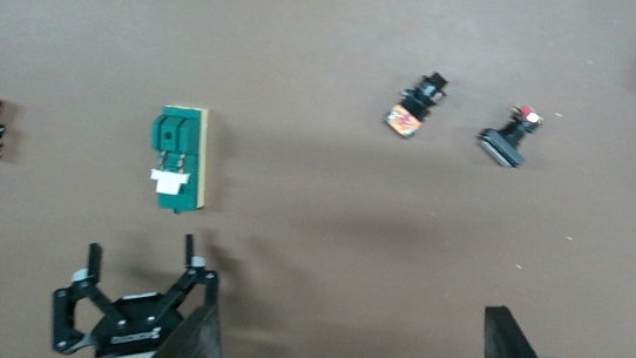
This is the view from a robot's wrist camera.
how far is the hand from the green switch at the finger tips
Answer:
approx. 407 millimetres
